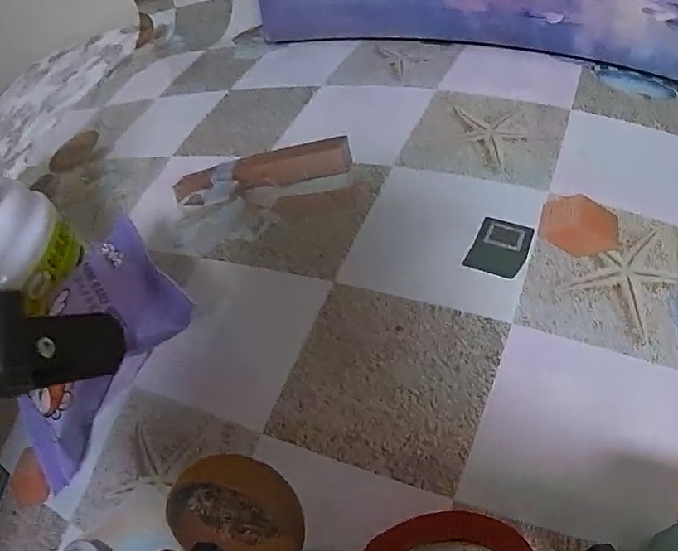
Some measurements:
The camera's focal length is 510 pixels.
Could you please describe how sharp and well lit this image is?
Slightly soft and dimly lit.
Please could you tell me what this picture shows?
It shows a surface covered with a beach-themed checkered cloth printed with starfish, with several small items resting on it and part of a black gripper at the left edge.
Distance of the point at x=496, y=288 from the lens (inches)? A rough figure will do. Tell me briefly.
Looks like 7 inches.
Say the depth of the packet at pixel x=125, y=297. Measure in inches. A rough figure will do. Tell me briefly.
Roughly 7 inches.
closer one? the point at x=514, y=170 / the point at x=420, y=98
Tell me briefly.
The point at x=514, y=170, I think.
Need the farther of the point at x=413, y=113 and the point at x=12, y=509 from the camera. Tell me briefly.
I'd go with the point at x=413, y=113.
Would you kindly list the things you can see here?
There is a purple packet, a white bottle with a green label, an orange hexagonal piece, a small dark green block, a brown rounded object, part of a red rounded object and a black gripper part, all over a checkered cloth.
